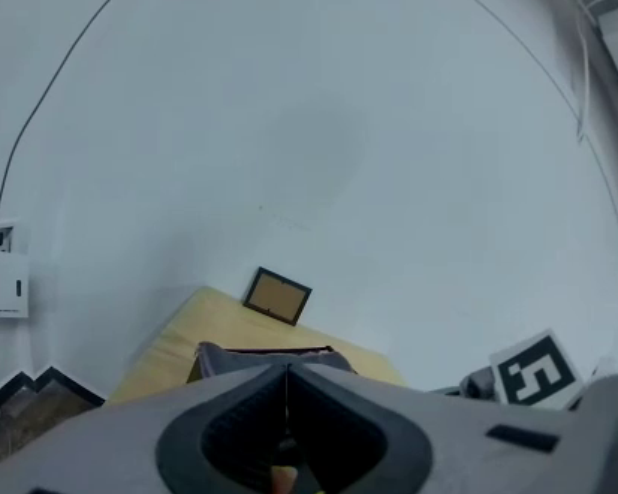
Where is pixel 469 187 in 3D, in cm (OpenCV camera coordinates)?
(49.3, -18.0, 61.9)

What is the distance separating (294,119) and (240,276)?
41.6 cm

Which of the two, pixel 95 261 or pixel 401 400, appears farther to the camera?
pixel 95 261

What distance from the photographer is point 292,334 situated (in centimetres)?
53.6

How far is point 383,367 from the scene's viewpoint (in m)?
0.58

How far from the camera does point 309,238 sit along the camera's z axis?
0.56 m

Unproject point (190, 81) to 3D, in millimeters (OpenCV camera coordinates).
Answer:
(-287, -423, 448)

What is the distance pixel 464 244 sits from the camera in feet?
2.12

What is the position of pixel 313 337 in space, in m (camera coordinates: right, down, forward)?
(0.015, 0.238, 0.569)

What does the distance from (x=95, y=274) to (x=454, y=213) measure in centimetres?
106.5

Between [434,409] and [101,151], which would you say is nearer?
[434,409]

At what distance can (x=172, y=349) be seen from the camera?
0.966ft

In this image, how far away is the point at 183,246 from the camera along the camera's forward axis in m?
0.51

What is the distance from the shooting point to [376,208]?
1.905ft

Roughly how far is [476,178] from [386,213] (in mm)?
344

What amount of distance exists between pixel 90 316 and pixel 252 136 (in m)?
0.72

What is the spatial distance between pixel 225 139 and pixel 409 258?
1.892 feet

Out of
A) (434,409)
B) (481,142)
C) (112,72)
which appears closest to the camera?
(434,409)

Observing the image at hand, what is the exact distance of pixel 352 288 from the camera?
1.989 ft

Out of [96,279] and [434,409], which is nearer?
[434,409]

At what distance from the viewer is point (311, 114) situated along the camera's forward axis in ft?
1.69

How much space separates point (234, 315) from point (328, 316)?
0.850 ft

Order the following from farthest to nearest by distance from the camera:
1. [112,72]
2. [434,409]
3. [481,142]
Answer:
[481,142], [112,72], [434,409]
